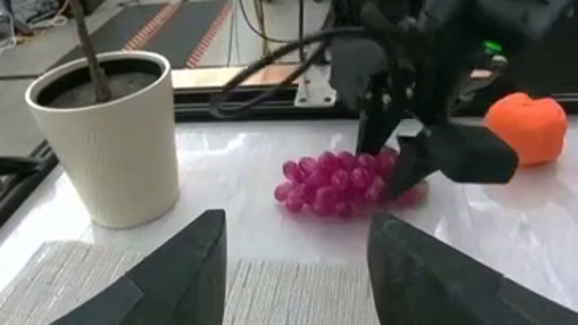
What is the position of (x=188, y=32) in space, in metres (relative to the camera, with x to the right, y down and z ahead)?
(-0.668, -0.858, 3.319)

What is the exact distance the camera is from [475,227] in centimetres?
44.6

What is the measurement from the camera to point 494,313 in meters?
0.07

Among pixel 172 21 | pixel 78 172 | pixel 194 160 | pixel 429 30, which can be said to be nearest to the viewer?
pixel 429 30

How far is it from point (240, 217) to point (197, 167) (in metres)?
0.11

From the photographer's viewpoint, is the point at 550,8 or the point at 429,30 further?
the point at 429,30

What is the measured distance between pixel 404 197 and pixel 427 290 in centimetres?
40.5

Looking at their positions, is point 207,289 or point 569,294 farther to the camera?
point 569,294

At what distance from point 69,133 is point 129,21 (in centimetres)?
352.5

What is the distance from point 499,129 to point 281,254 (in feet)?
0.79

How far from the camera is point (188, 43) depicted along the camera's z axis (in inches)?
124.07

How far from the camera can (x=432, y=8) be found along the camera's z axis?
0.37m

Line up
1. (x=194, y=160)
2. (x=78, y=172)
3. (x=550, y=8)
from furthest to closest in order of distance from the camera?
(x=194, y=160) > (x=78, y=172) > (x=550, y=8)

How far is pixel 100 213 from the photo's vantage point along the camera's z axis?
0.48 m

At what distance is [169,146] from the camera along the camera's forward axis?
1.556 feet

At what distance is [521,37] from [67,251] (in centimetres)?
40.4

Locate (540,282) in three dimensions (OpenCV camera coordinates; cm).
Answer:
(18.3, 8.8, 39.2)

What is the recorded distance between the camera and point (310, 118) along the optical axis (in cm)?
62.6

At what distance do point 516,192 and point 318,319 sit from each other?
0.742 ft

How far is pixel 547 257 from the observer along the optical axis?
1.354ft

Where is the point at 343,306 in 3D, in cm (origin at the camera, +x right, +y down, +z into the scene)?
(3.9, 10.6, 38.6)

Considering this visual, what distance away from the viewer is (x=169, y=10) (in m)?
3.77

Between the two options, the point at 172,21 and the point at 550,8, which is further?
the point at 172,21
